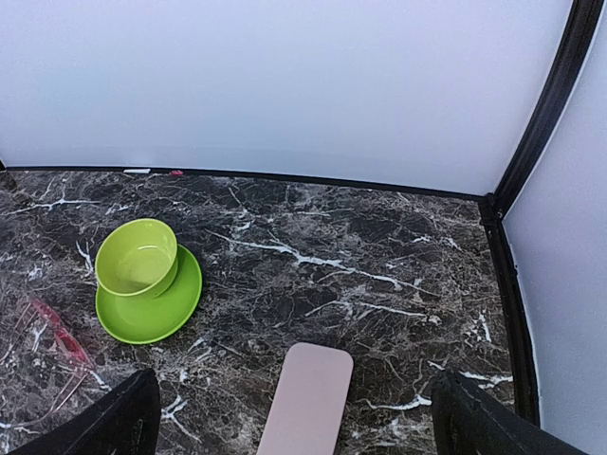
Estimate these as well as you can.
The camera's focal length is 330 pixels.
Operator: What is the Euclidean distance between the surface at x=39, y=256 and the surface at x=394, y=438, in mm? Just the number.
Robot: 581
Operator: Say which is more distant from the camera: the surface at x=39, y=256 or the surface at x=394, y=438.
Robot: surface at x=39, y=256
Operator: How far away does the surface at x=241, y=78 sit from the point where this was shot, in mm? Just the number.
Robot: 424
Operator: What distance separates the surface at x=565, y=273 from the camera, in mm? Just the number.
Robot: 328
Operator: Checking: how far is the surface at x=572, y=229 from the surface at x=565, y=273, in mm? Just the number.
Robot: 59
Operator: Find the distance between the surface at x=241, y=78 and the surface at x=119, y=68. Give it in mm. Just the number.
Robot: 204
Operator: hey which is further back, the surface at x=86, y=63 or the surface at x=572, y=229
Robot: surface at x=86, y=63
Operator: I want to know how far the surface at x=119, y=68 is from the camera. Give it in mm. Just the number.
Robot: 420
